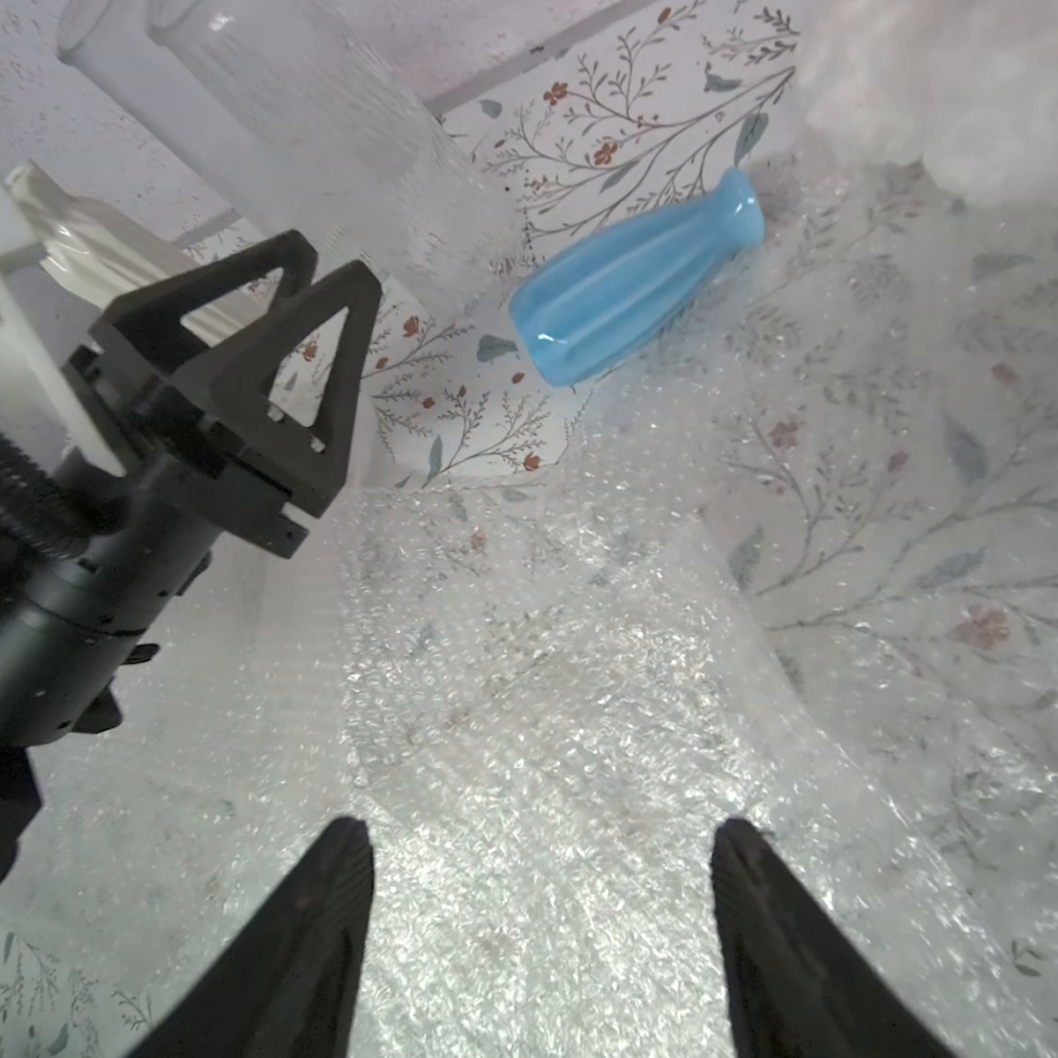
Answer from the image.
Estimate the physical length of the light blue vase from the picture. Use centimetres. 13.3 centimeters
